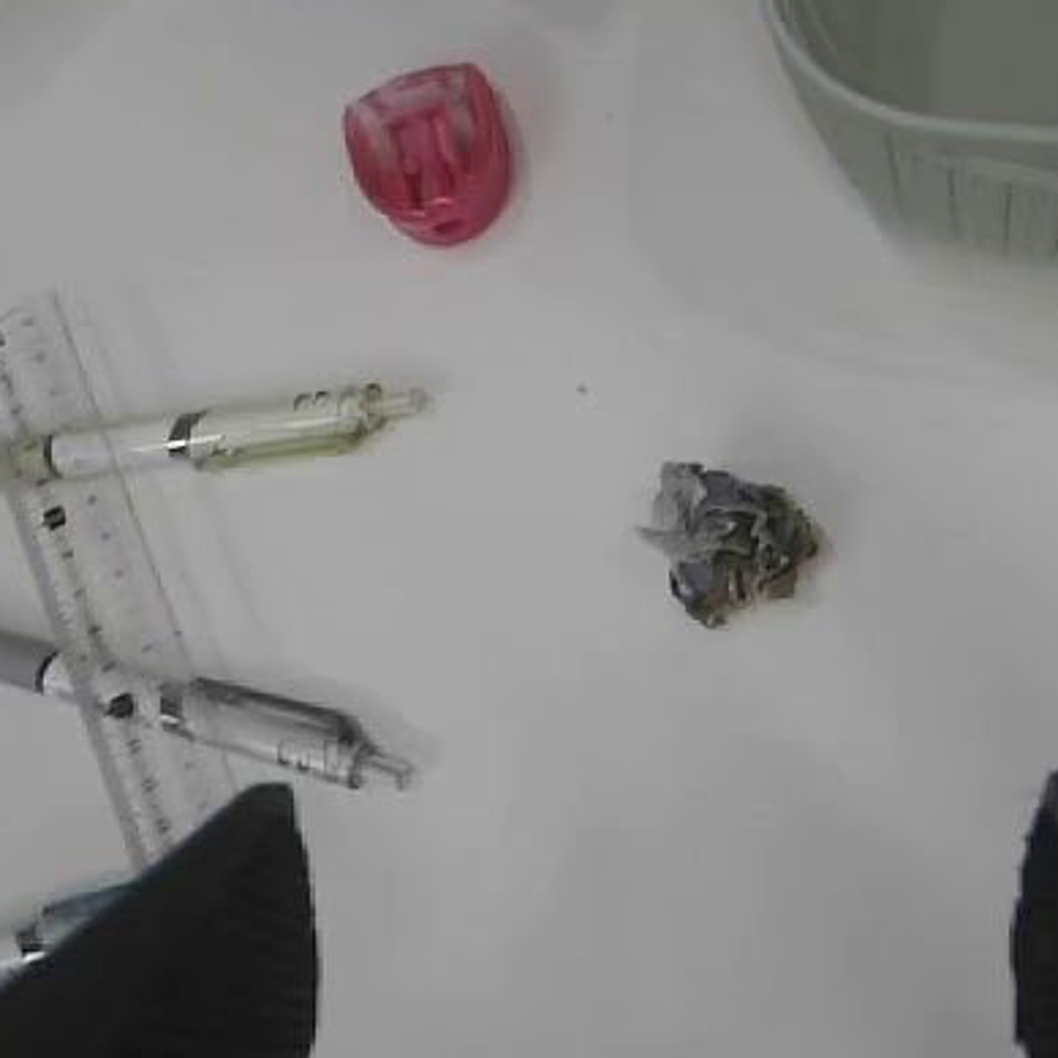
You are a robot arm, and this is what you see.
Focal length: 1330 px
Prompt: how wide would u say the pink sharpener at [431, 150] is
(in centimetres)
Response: Around 3.7 cm.

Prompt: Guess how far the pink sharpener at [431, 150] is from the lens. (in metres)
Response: Around 0.323 m.

